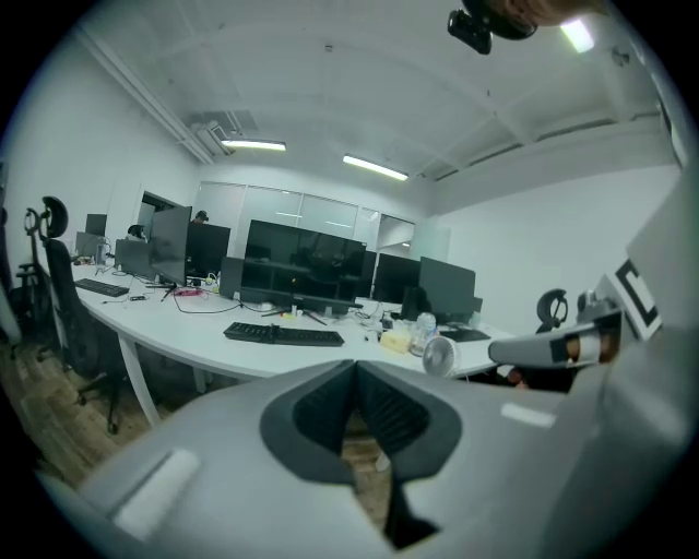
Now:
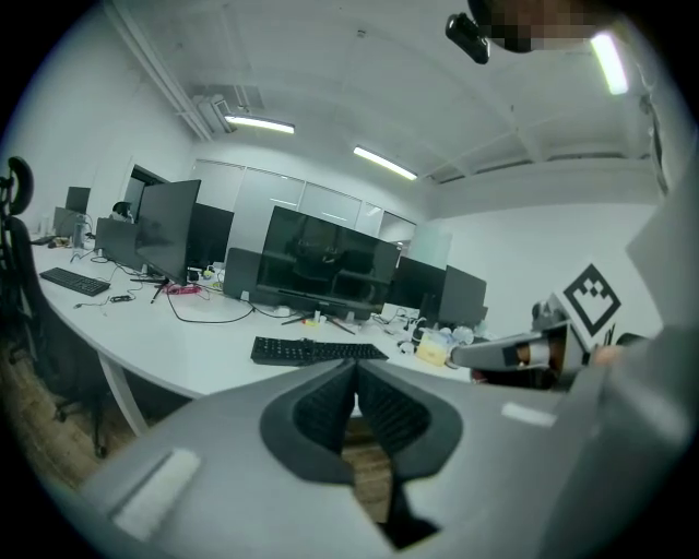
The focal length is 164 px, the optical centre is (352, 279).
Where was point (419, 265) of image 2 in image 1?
[399, 260]
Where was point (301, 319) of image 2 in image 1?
[280, 312]
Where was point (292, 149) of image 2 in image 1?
[287, 164]
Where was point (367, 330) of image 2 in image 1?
[341, 322]
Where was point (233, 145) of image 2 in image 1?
[233, 166]
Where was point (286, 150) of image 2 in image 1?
[282, 166]
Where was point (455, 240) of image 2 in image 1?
[454, 235]
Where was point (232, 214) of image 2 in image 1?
[229, 230]
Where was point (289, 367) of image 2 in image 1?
[253, 344]
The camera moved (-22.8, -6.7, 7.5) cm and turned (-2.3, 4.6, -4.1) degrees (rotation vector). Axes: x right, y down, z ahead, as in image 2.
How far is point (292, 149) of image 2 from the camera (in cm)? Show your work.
Same point in image 1: (287, 164)
Lens distortion: too large to triangulate
Depth by eye ≈ 261.9 cm
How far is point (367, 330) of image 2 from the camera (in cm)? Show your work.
Same point in image 1: (341, 322)
Lens distortion: small
With the camera's turn undone = (341, 322) rotated by (2.3, -4.6, 4.1) degrees = (325, 314)
Parallax in x = 325 − 367 = -42 px
Pixels from centre = 325 − 352 = -27 px
Depth = (focal length × move right − pixels from centre × move ahead) ÷ parallax = (164 × (-22.8) − (-27) × 7.5) ÷ (-42) = (-3739.2 − (-202.5)) ÷ (-42) = -3536.7 ÷ (-42) = 84.2 cm
